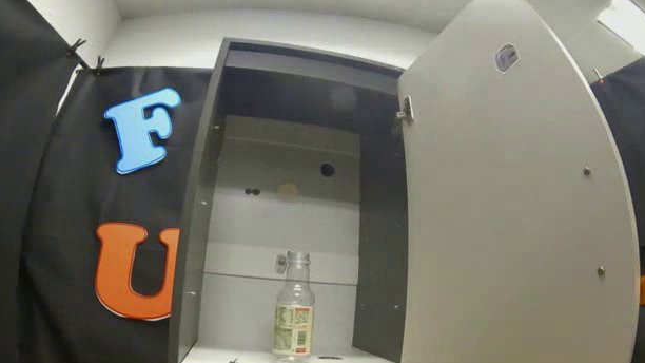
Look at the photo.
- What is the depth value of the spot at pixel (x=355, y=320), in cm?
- Around 66.9 cm
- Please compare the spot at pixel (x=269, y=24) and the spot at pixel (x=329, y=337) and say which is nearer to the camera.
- The spot at pixel (x=329, y=337)
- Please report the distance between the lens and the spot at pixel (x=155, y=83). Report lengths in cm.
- Around 107.9 cm
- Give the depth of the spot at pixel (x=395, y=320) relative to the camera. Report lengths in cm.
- Around 49.5 cm
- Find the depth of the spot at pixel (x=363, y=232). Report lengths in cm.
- Around 74.2 cm
